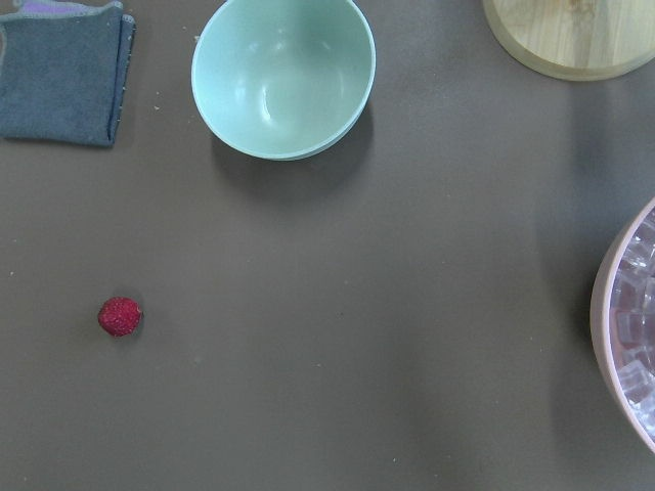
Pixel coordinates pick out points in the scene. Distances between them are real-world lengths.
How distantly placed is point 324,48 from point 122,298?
0.845 feet

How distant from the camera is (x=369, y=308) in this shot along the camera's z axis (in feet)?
1.20

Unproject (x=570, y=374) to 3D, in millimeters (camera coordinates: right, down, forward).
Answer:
(173, 94, 338)

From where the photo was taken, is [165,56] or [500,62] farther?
[165,56]

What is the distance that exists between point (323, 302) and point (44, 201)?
0.880 feet

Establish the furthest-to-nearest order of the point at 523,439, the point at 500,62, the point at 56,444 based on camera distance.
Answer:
the point at 56,444 > the point at 500,62 > the point at 523,439

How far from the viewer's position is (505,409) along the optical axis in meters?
0.34

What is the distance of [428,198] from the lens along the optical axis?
36.7 cm

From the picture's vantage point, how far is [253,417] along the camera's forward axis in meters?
0.37

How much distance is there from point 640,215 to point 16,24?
519 millimetres

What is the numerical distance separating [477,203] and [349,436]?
0.664 ft

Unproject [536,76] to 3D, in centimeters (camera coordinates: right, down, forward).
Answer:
(16.0, -12.9, 36.3)

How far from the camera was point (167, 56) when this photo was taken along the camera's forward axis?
0.42m

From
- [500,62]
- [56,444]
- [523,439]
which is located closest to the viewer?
[523,439]

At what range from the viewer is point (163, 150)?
1.337 feet

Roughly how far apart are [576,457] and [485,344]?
98mm

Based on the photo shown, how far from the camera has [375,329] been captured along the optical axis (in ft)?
1.19

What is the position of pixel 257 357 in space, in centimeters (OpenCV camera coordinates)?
(-5.7, 9.0, 37.6)

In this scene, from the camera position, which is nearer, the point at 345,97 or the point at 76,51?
the point at 345,97

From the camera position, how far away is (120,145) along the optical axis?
415mm

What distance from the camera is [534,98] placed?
1.185 ft

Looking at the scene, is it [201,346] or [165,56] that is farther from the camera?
[165,56]

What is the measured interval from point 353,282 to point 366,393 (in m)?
0.08
